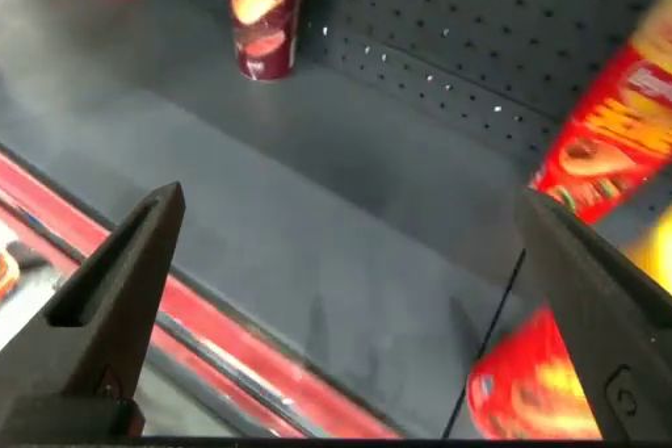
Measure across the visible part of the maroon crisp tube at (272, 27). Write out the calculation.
True size ~ 6.3 cm
Opposite edges: (234, 27), (295, 27)
Size in the image = 295 - 234 = 61 px
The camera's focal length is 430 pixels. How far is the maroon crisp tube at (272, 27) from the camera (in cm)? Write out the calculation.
Depth = focal length * true size / size in the image = 430 * 6.3 / 61 = 44.4 cm
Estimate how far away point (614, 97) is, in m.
0.294
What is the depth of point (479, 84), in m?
0.423
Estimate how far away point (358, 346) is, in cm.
32.2
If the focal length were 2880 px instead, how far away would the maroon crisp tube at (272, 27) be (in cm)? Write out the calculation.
Depth = focal length * true size / size in the image = 2880 * 6.3 / 61 = 297.4 cm
